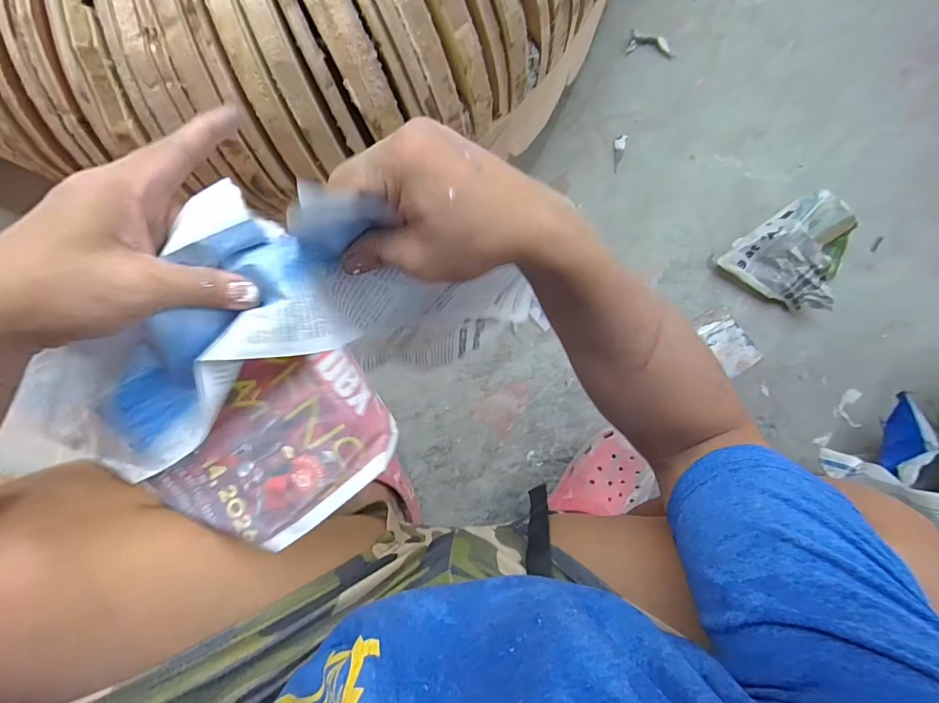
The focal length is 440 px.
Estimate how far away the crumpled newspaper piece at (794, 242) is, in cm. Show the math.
Opposite edges: (833, 193), (764, 296)
True size ≈ 16.4 cm
Apparent size = √((833 - 764)² + (296 - 193)²) = 124 px
Distance from the camera = focal length × true size / apparent size = 440 × 16.4 / 124 = 58.2 cm
